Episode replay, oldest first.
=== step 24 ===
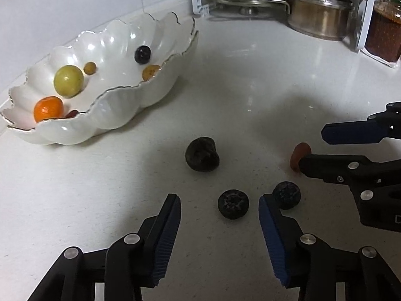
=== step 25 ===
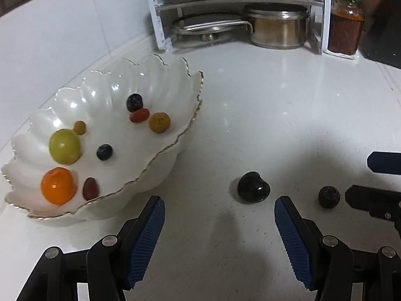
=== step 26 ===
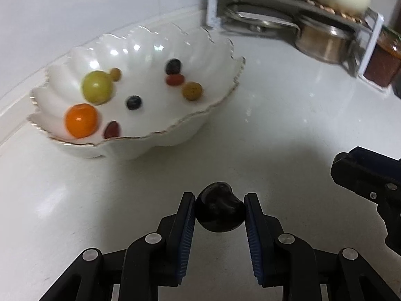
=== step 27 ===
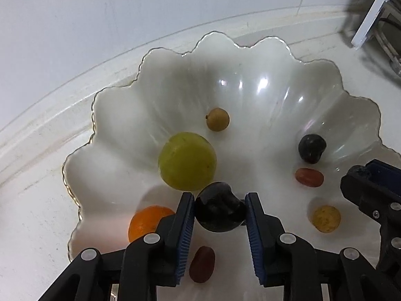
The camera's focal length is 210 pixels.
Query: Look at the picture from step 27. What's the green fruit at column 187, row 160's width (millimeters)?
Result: 47 mm.
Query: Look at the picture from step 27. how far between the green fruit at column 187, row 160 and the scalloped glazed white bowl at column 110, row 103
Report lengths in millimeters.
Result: 79 mm.
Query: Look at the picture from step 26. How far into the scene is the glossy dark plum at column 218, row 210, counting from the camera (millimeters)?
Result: 110 mm.
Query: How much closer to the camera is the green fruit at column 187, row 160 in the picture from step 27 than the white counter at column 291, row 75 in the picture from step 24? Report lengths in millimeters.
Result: 118 mm.
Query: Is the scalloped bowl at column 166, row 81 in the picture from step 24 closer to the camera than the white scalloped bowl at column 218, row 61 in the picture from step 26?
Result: Yes.
